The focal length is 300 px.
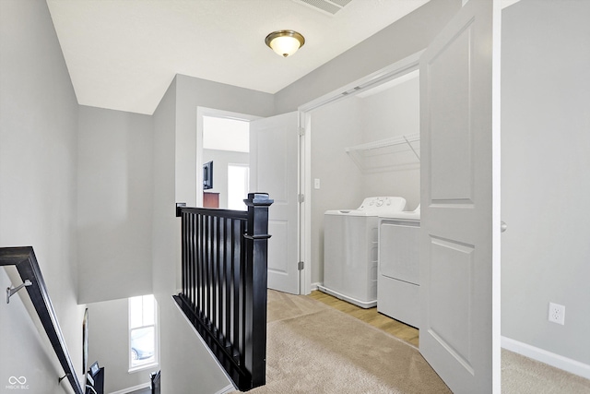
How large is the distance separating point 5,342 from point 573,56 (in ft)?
11.0

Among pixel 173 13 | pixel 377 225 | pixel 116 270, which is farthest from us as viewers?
pixel 116 270

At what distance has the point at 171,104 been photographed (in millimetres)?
3418

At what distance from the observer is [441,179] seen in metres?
1.68

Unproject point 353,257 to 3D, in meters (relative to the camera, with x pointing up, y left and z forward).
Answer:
(-0.61, -0.59, 3.02)

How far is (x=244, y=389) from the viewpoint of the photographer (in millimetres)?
1499

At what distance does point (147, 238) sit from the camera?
477 cm

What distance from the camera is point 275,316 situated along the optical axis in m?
2.62

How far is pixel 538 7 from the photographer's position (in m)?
2.01

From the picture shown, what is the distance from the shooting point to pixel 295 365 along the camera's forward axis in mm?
1826

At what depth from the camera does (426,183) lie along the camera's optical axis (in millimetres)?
1845

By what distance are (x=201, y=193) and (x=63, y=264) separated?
159 cm

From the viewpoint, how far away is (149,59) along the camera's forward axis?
2945mm

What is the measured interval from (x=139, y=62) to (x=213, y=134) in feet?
11.1

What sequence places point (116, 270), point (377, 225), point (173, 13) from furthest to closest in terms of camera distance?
point (116, 270) → point (377, 225) → point (173, 13)

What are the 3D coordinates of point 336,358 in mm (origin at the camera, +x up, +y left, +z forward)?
(-1018, -265, 1896)

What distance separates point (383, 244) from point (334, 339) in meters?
0.95

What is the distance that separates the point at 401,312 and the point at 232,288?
1546mm

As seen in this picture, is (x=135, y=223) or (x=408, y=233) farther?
(x=135, y=223)

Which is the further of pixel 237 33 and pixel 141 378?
pixel 141 378

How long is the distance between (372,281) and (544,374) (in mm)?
1361

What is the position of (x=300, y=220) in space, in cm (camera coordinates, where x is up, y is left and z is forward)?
(-25, -7, 328)
